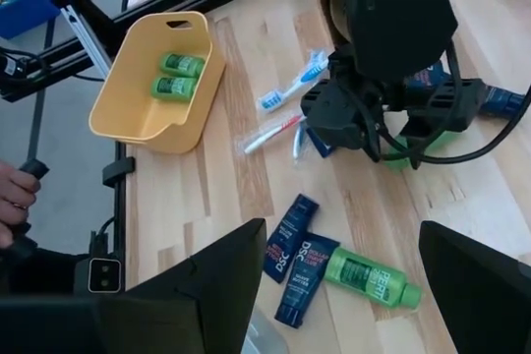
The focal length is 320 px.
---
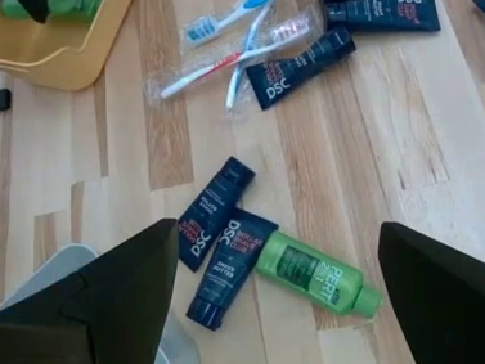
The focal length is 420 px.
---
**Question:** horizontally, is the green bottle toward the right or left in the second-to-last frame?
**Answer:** right

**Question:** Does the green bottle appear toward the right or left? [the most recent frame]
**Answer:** right

